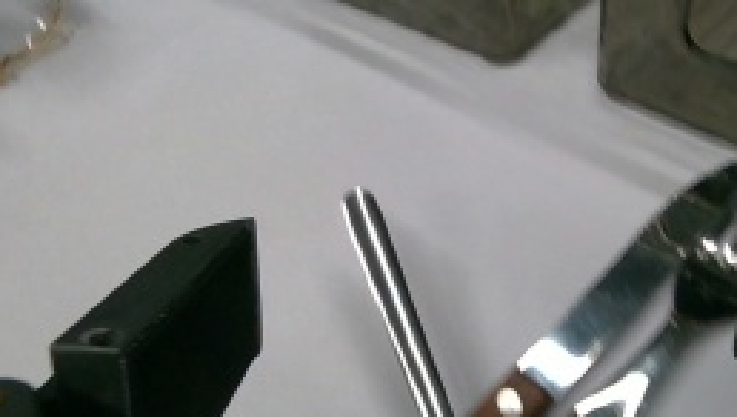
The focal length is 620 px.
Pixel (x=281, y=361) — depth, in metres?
approximately 0.185 m

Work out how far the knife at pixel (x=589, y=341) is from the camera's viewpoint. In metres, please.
approximately 0.157 m

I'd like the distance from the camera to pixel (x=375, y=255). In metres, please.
approximately 0.200 m

